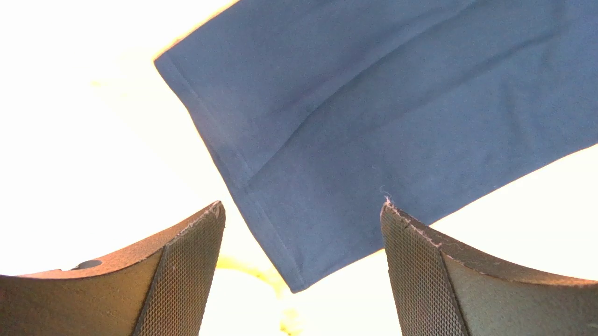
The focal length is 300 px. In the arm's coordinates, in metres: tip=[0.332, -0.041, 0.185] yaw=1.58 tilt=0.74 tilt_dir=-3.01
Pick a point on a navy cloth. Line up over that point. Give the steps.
Navy cloth: pixel (360, 101)
Spot straight below the gripper: (321, 164)
Error right in the image ≈ 0.039 m
Error up in the image ≈ 0.067 m
Image right, in the arm's axes = (cos(yaw), sin(yaw)) = (cos(1.58), sin(1.58)) = (-0.009, 1.000)
Image up, in the arm's axes = (-sin(yaw), cos(yaw)) = (-1.000, -0.009)
Move = error right × image right + error up × image up = 0.039 × (-0.009, 1.000) + 0.067 × (-1.000, -0.009) = (-0.067, 0.038) m
New position = tip + move = (0.332, -0.041) + (-0.067, 0.038) = (0.265, -0.003) m
Distance to move = √((-0.067)² + 0.038²) = 0.077 m
Already lined up (within 0.02 m)? 0.077 ≥ 0.02, so no
